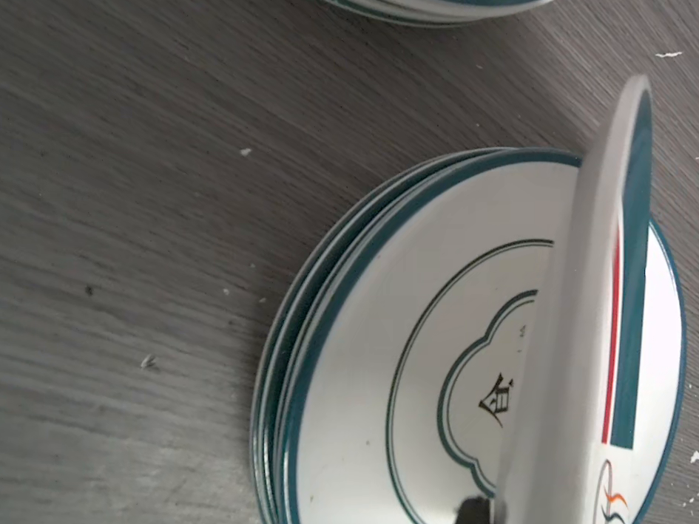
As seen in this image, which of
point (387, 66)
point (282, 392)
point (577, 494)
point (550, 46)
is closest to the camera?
point (577, 494)

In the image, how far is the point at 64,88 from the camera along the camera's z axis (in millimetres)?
157

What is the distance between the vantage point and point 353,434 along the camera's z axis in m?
0.15

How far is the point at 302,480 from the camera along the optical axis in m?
0.14

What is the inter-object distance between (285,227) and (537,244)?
0.284 feet

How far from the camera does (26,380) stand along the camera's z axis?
16.3 centimetres

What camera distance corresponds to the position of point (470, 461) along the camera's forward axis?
172mm

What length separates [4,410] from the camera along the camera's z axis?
16.3cm

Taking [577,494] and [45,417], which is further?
[45,417]

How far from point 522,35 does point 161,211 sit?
15.0 cm

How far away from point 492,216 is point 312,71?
0.07 meters

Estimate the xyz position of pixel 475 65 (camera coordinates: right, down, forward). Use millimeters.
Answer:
(51, -75, 194)

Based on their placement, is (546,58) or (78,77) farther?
(546,58)

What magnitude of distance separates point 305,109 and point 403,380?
0.295 feet

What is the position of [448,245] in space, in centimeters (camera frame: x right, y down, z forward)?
(3.1, -0.5, 15.1)

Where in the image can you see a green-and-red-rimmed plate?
[577,322]

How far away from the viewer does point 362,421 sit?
14.9 cm

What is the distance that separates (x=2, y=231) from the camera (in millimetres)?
157
